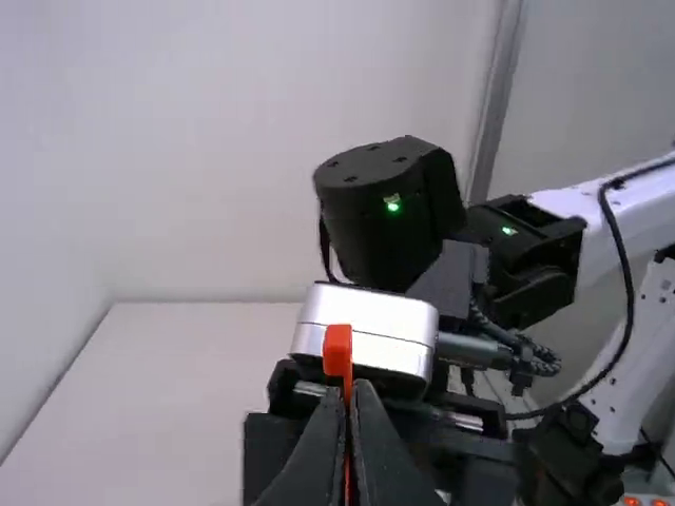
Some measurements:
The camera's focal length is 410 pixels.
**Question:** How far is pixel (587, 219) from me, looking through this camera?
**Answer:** 26.4 centimeters or so.

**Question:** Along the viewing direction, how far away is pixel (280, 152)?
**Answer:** Around 82.7 centimeters.

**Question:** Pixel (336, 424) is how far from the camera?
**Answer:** That's 7.2 centimeters.

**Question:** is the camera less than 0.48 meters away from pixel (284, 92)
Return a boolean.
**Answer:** False

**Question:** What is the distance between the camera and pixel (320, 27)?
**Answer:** 73.9 centimeters from the camera.

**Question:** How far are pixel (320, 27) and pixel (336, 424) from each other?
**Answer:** roughly 80.3 centimeters

